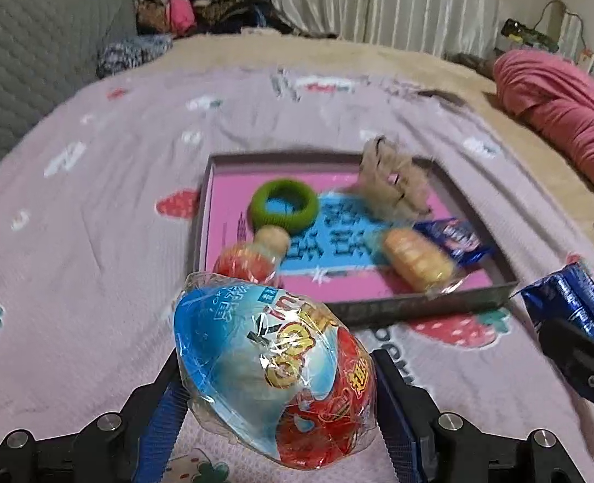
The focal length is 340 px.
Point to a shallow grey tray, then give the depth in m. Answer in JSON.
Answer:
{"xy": [399, 311], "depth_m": 0.270}

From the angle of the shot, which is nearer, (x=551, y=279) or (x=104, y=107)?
(x=551, y=279)

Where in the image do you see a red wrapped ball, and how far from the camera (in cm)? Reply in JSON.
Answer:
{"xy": [243, 264], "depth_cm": 24.1}

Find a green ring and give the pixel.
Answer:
[284, 204]

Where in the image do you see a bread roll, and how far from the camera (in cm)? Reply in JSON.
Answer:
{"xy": [418, 262], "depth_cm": 28.2}

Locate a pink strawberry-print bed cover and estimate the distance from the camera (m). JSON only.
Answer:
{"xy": [43, 275], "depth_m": 0.261}

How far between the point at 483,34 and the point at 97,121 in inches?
124.05

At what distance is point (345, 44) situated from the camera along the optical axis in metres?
1.31

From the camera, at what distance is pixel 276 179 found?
0.41 meters

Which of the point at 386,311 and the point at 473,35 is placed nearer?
the point at 386,311

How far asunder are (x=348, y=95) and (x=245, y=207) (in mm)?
426

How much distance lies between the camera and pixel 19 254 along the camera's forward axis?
0.901 feet

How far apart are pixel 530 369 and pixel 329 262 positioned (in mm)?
218

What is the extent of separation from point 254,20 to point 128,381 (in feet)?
6.30

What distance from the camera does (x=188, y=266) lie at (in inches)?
11.79

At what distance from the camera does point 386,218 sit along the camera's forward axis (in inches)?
14.27

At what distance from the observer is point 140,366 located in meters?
0.22

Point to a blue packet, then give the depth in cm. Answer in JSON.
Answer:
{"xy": [454, 237], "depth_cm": 32.1}

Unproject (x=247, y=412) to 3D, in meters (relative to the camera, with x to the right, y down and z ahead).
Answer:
(-0.013, 0.044, 0.079)

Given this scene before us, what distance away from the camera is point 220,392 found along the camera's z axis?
0.08 metres

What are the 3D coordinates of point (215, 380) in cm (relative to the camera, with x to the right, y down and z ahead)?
(-2.1, 3.6, 8.2)

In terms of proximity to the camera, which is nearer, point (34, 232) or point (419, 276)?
point (419, 276)

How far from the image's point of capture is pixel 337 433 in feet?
0.27
